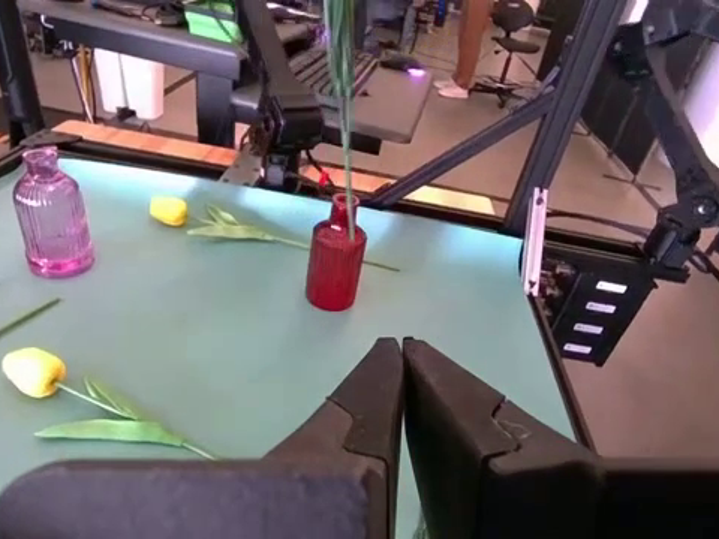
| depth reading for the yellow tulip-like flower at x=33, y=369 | 0.380 meters |
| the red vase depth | 0.508 meters |
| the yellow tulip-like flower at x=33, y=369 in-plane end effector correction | left by 0.268 meters, then down by 0.145 meters |
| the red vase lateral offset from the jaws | left by 0.036 meters |
